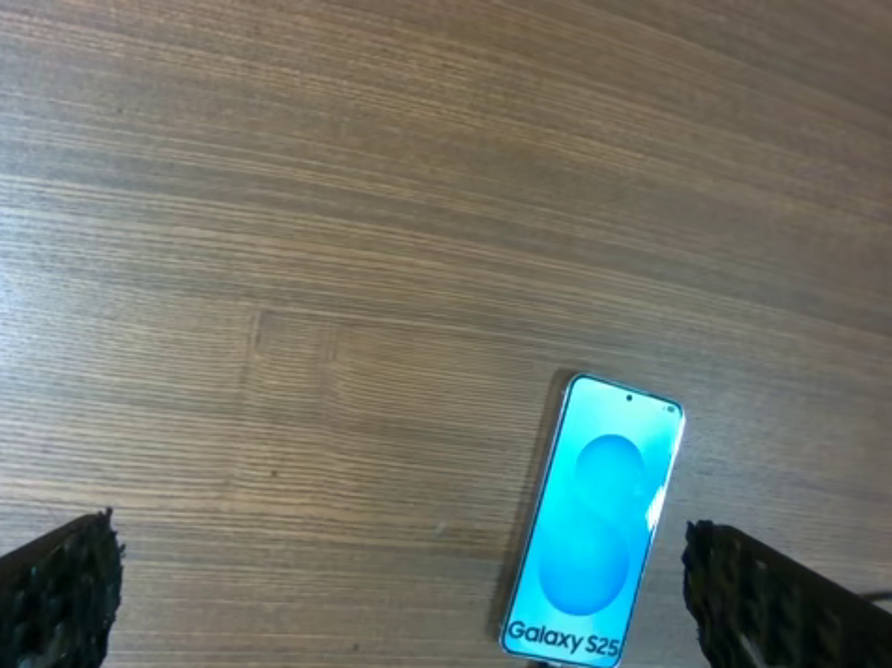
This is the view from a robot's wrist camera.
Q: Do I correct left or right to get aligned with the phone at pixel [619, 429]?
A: right
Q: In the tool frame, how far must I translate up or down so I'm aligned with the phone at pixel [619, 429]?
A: down 109 mm
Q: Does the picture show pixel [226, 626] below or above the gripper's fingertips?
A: below
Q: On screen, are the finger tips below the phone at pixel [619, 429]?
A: yes
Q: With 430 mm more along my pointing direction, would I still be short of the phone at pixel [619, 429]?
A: no
